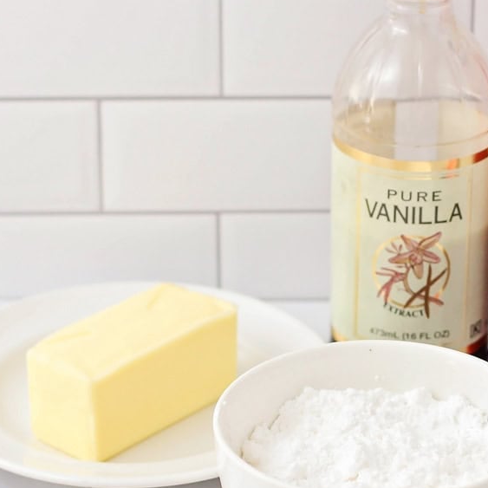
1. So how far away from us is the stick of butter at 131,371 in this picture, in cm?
78.4 centimeters
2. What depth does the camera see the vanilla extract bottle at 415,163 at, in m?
0.795 meters
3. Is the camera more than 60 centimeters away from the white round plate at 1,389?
yes
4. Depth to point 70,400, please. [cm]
77.9 centimeters
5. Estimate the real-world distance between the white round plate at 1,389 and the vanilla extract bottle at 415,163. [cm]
20.3 centimeters
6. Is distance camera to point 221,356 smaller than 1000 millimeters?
yes
